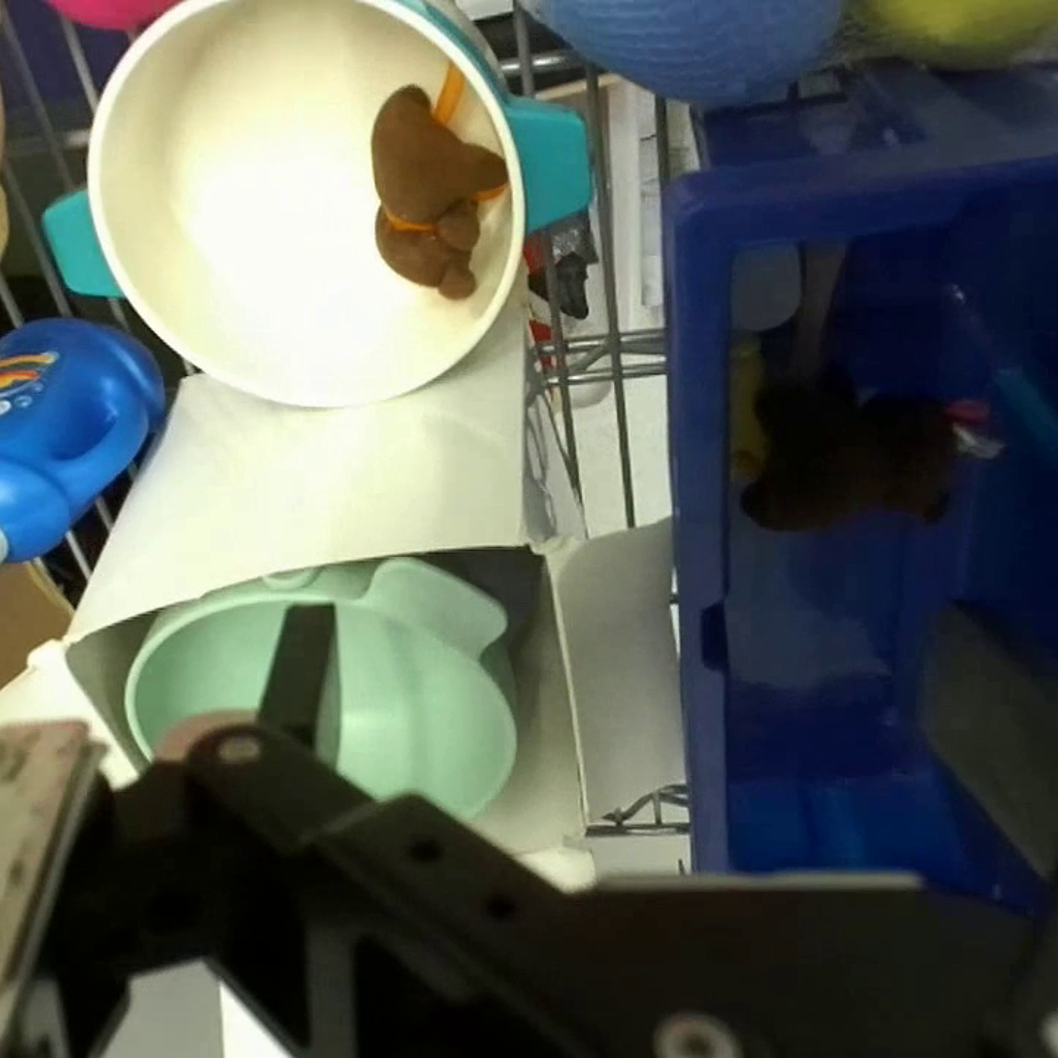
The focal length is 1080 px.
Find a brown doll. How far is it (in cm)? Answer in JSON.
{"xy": [441, 174], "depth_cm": 32.8}
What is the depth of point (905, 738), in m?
0.450
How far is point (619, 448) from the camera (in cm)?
43.0
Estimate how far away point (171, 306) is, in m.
0.339
